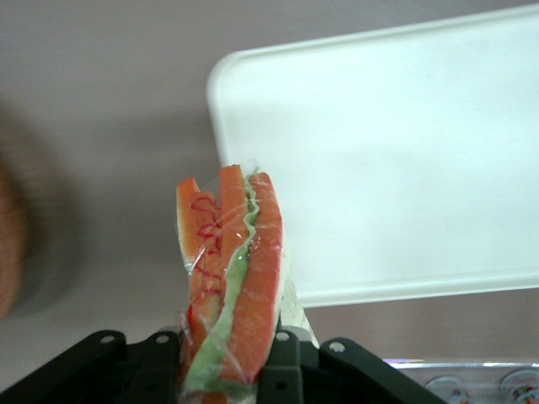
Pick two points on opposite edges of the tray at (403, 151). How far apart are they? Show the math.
Physical size ≈ 27.6 cm
Edges: (371, 32), (394, 299)
Apparent size = √((394 − 371)² + (299 − 32)²) = 268 px
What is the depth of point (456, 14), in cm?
26.3
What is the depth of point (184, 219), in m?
0.147
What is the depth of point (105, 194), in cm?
34.0
